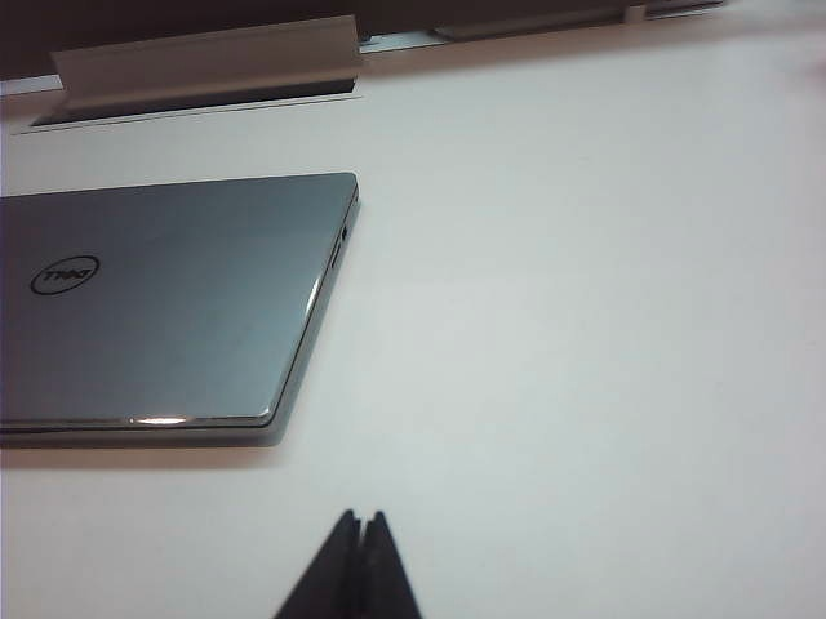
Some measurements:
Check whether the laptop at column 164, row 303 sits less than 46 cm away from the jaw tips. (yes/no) yes
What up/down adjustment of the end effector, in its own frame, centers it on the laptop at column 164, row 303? down 8.5 cm
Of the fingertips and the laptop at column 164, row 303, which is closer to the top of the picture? the laptop at column 164, row 303
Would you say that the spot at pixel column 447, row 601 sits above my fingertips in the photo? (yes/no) no
